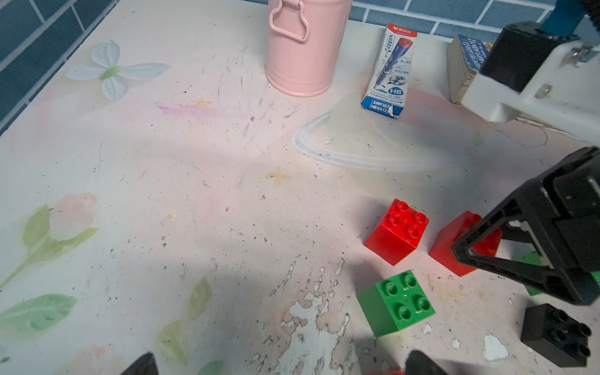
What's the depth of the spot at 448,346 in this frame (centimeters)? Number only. 21.0
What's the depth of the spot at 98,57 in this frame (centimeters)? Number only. 34.4
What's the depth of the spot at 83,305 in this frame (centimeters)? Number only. 18.6
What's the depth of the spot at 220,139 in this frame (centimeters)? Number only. 29.4
